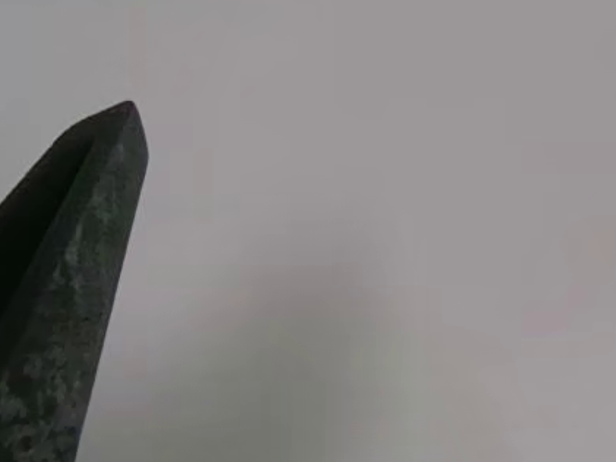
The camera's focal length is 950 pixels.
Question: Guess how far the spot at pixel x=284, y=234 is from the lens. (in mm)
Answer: 273

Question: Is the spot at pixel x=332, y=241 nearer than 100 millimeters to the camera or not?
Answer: no

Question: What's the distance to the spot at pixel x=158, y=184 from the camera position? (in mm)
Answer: 281

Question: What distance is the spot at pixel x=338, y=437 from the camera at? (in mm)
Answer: 250

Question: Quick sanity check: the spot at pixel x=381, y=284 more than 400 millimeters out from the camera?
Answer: no

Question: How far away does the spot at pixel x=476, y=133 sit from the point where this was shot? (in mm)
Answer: 284

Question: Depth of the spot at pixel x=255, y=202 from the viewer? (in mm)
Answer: 278

